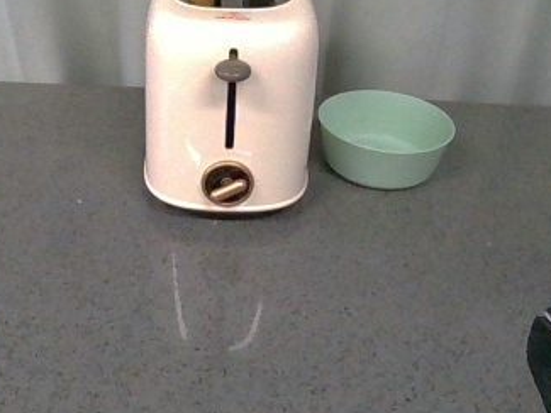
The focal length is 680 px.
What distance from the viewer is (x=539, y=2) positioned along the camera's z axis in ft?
2.364

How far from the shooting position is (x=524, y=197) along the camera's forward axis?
0.622 meters

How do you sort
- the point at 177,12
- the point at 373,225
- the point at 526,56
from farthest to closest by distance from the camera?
1. the point at 526,56
2. the point at 373,225
3. the point at 177,12

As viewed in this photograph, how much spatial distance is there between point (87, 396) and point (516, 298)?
304mm

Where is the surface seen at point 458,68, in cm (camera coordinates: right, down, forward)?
(19.9, -15.3, 76.8)

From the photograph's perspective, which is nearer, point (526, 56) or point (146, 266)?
point (146, 266)

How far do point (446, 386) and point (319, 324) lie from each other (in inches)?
3.41

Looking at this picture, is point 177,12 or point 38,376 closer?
point 38,376

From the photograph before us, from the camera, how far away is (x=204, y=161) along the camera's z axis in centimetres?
50.1

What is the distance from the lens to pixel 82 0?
71.1 centimetres

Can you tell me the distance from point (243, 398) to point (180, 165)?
18.8 centimetres

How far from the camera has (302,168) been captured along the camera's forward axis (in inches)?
21.33

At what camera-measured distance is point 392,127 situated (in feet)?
2.233

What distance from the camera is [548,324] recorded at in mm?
102

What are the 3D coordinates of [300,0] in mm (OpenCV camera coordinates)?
(18, -155, 509)

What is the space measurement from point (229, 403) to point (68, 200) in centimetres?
24.7

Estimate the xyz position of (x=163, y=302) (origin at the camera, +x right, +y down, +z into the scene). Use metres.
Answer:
(-0.077, 0.065, 0.461)

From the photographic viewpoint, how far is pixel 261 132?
0.492 metres

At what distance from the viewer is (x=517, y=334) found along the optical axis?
470 mm

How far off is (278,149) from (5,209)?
23.0 centimetres

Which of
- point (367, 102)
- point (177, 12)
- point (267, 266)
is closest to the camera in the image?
point (177, 12)

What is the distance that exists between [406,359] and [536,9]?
455mm

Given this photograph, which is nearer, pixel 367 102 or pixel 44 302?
pixel 44 302
